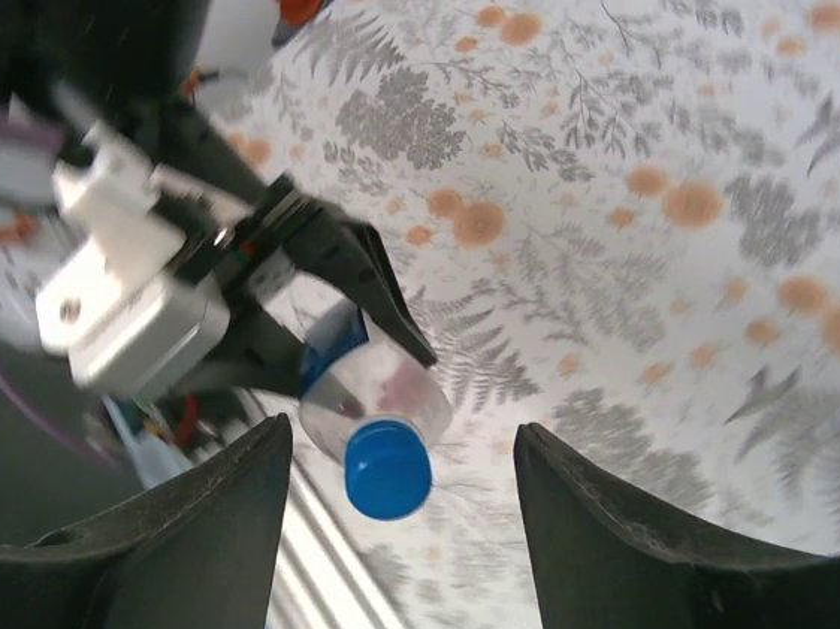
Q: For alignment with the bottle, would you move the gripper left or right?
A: left
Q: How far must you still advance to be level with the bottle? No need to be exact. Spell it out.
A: five centimetres
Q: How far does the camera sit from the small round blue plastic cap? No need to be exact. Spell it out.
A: twenty centimetres
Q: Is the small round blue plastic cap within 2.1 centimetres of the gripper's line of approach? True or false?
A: false
